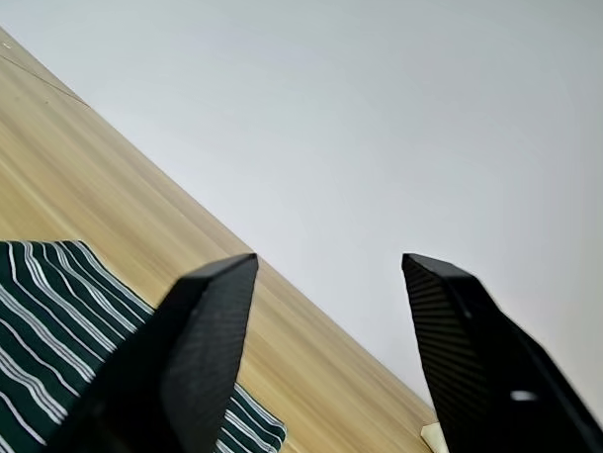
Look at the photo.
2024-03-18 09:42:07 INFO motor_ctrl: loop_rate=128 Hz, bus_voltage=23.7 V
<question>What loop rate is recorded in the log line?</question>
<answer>128 Hz.</answer>
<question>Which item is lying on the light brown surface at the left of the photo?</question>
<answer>The dark striped fabric.</answer>
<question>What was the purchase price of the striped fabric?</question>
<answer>The photo cannot show that.</answer>
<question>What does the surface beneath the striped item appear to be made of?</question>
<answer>Wood or wood-effect material.</answer>
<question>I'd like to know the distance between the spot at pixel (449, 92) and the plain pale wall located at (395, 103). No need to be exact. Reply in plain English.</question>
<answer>The distance is about 101 millimetres.</answer>
